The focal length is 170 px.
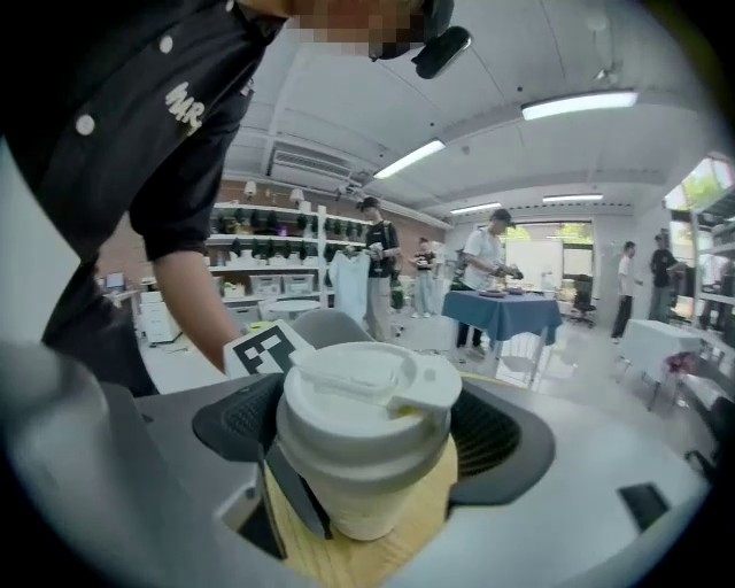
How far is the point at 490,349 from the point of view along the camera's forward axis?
1.015m

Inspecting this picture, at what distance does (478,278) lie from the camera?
164.2 cm

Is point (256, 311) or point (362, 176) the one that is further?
point (362, 176)

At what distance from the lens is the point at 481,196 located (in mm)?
3193

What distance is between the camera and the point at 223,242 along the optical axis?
2.074 meters

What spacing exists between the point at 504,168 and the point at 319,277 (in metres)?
3.740

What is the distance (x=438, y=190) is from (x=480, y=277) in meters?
2.885

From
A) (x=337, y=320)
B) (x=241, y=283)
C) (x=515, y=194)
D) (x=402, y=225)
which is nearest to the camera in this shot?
(x=337, y=320)

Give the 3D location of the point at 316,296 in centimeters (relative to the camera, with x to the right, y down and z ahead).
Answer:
(-79.0, 8.5, 272.0)

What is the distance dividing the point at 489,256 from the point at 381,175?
2.026 metres

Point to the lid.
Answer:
[368, 385]

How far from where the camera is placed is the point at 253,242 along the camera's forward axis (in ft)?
7.098

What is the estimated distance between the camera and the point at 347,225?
2993 mm

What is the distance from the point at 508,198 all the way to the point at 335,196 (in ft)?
12.704

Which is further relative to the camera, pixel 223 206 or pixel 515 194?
pixel 515 194

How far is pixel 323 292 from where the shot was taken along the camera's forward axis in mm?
2744

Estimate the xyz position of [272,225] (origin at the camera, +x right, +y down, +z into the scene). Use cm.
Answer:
(-135.1, -95.7, 227.0)

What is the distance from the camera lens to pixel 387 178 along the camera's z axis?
3181 mm
